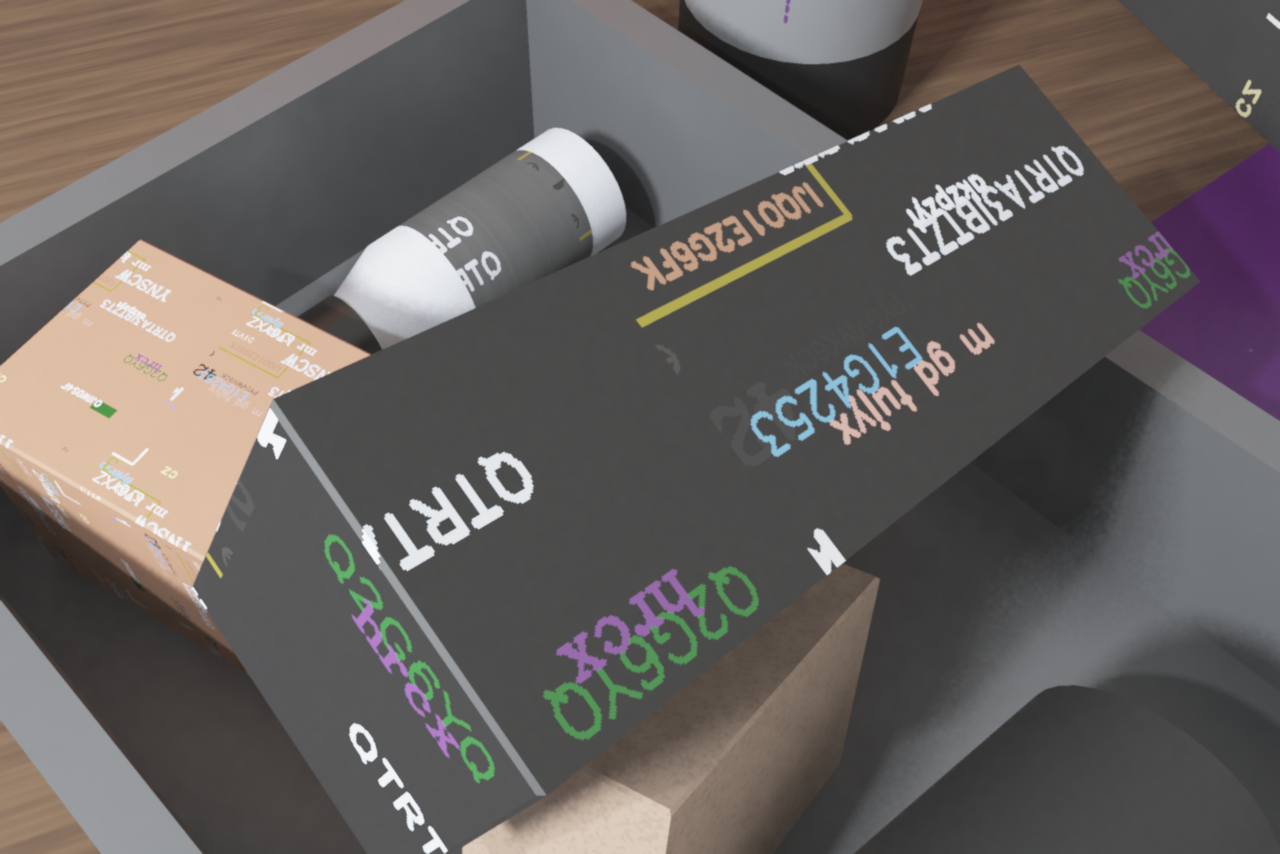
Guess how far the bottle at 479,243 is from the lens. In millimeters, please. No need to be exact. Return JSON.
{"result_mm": 384}
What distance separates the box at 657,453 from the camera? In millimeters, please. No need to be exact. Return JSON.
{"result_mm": 199}
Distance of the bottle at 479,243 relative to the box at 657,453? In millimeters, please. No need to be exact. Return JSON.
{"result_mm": 201}
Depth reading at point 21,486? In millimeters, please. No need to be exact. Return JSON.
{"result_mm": 322}
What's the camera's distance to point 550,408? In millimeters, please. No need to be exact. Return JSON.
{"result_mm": 194}
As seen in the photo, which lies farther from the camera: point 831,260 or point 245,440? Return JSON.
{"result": "point 245,440"}
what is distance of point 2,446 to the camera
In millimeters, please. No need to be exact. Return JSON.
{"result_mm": 302}
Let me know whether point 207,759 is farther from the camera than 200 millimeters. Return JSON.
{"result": true}
